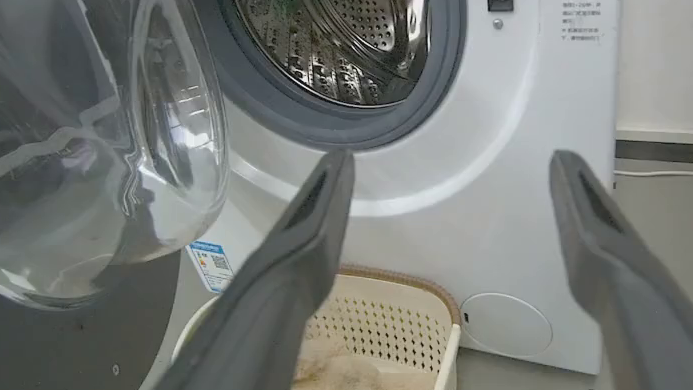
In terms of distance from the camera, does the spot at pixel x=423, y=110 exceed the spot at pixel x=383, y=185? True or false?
false
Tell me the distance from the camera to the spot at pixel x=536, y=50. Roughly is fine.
379 millimetres
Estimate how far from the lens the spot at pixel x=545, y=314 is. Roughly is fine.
544 millimetres
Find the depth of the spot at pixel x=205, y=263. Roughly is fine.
806 millimetres
